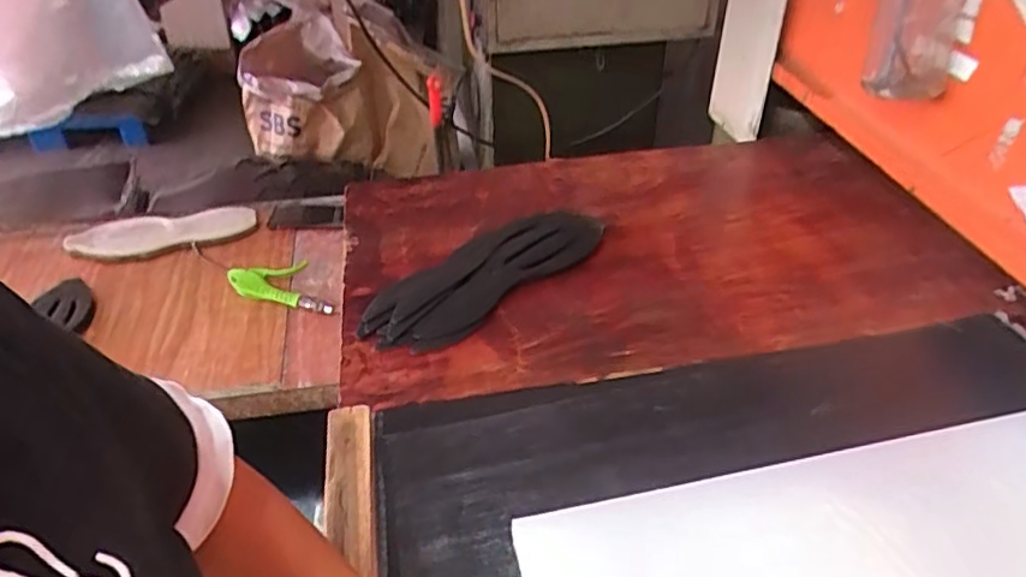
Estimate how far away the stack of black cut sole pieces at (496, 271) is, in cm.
73.8
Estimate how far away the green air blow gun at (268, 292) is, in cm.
106.9
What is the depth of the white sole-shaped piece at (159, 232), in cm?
120.3
